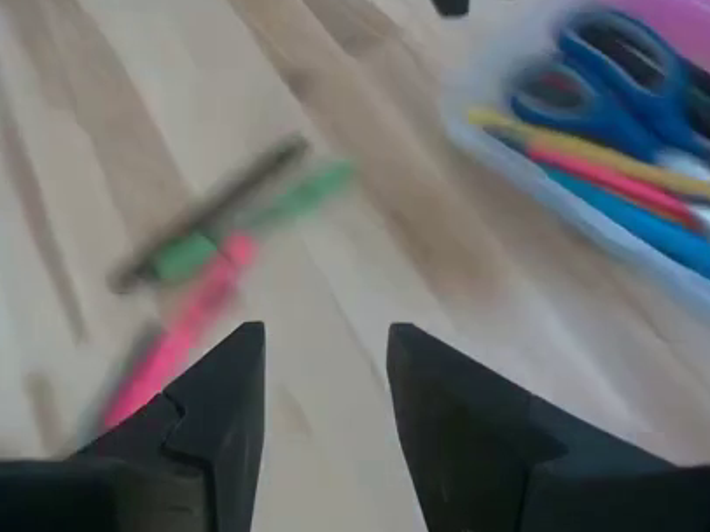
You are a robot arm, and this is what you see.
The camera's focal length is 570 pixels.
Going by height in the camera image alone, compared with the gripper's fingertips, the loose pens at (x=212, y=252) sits higher.
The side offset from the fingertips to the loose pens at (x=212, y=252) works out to 4.7cm to the left.
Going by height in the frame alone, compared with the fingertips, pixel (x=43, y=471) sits lower.
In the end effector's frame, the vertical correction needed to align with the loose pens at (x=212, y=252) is 6.3cm down.
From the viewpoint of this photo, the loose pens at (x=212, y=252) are 32.8cm away.
